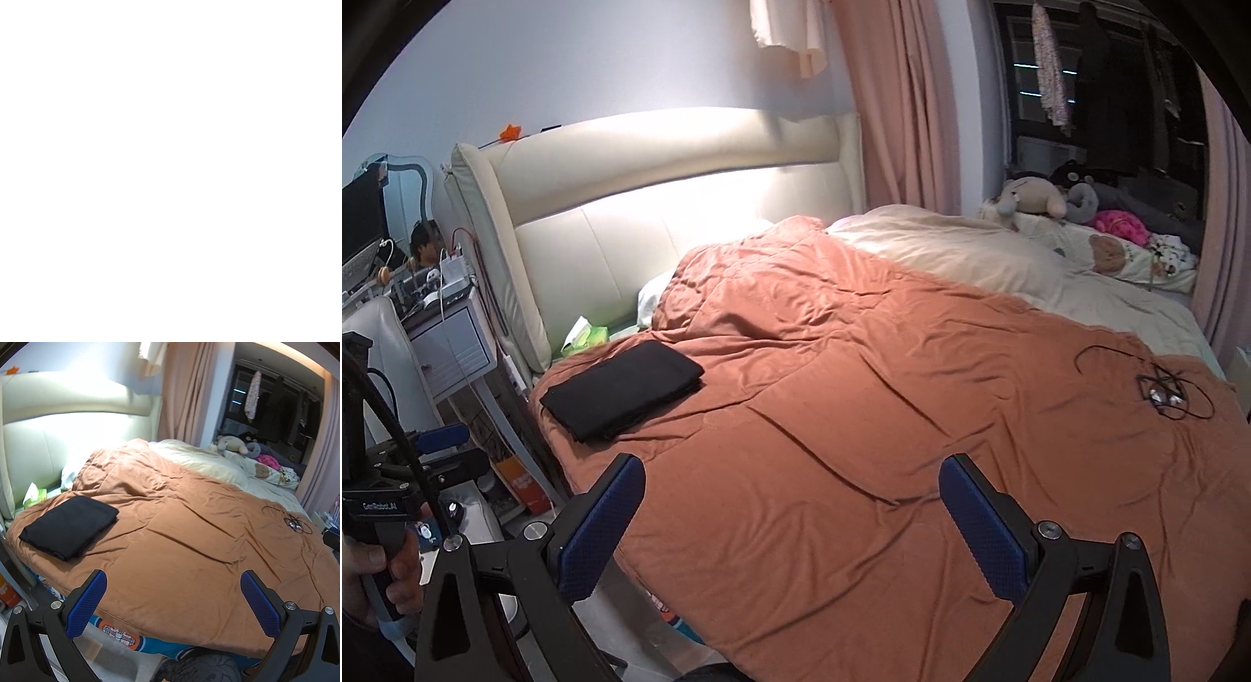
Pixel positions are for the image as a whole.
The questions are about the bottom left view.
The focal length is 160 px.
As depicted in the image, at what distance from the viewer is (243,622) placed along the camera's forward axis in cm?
31.7

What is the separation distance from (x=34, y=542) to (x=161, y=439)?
1.748 meters

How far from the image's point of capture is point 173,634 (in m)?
0.283

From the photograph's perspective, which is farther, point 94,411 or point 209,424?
point 209,424

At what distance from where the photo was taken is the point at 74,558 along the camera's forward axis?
0.388 meters

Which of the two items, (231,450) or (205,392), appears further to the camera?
(231,450)

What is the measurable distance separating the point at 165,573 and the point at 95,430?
3.214ft

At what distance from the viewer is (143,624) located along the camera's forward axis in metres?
0.292

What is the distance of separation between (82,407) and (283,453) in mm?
2729

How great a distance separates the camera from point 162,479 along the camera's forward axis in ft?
2.931

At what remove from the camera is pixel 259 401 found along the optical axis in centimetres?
155.4

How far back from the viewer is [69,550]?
35.8 centimetres

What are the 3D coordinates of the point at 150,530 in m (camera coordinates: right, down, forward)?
(-0.072, 0.066, 0.584)

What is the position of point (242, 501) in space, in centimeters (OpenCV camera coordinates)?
(45.6, -6.8, 94.8)

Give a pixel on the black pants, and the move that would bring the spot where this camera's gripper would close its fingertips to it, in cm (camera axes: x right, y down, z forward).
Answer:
(70,526), offset (-31.8, -0.1, 31.4)

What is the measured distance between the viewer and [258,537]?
2.179 feet

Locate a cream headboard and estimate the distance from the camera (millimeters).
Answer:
(66, 428), 658 millimeters

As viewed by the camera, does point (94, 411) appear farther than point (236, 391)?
No

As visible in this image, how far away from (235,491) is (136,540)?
2.779ft

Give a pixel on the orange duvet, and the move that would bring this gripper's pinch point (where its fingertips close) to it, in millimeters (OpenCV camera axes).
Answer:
(184, 530), offset (53, 28, 490)
